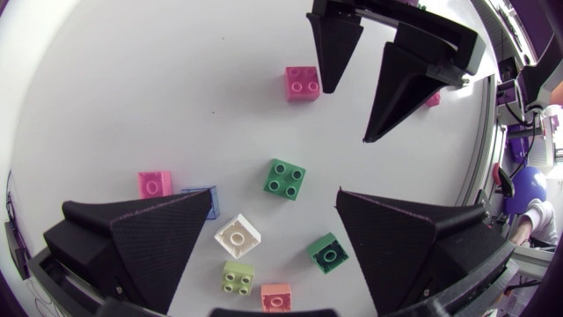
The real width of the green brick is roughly 1.3 inches.
